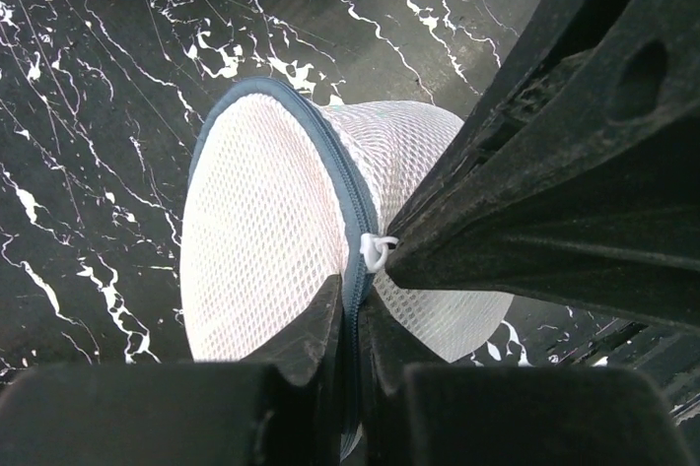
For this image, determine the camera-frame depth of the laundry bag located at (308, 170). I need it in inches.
6 inches

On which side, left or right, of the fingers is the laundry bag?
Left

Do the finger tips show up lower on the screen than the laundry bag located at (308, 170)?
Yes

